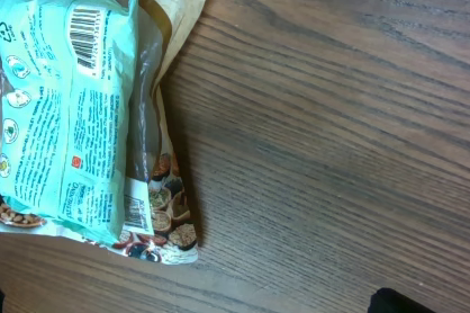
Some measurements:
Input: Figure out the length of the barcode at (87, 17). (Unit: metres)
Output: 0.023 metres
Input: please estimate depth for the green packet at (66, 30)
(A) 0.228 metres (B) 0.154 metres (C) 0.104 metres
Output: B
